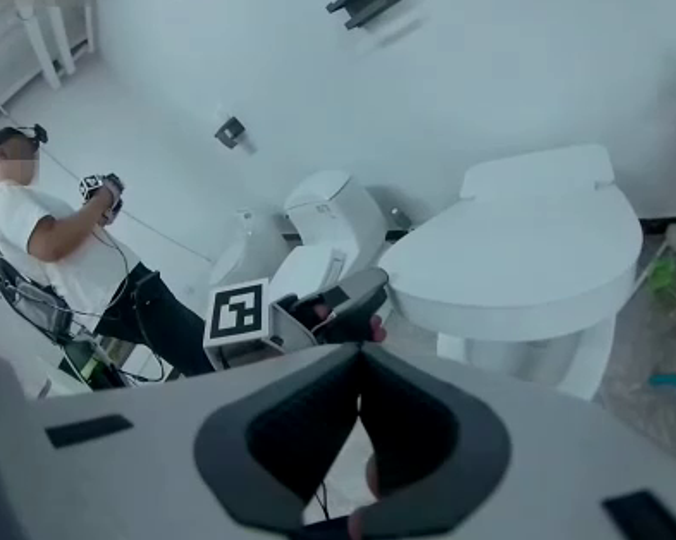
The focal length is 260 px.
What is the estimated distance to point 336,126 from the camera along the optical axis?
0.971 meters

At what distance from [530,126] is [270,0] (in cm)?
95.3

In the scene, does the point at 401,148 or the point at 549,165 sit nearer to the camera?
the point at 549,165

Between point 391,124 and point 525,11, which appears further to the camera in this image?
point 391,124

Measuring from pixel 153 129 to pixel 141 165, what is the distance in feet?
1.260

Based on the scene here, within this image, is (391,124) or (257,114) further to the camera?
(257,114)

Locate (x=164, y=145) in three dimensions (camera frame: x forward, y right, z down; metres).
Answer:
(2.071, -1.697, -1.113)

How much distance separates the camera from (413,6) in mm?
441

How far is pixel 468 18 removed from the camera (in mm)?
405

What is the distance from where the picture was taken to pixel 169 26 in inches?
33.13

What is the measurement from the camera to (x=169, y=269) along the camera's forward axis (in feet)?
7.384

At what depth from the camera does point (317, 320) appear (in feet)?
0.834

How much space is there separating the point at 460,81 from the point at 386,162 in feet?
1.549

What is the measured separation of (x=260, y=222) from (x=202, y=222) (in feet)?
3.015

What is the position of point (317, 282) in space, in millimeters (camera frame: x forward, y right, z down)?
(946, -74, 47)

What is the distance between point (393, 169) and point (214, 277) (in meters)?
1.517

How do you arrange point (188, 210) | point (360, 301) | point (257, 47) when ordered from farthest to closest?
point (188, 210)
point (257, 47)
point (360, 301)

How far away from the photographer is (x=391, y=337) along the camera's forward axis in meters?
1.162

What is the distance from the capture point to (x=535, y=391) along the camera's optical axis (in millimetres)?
67

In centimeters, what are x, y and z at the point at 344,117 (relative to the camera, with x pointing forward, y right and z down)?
(91.1, 1.9, -59.8)

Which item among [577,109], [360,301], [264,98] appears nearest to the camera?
[360,301]

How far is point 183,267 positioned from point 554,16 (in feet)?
9.443

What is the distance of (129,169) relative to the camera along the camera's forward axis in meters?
1.846
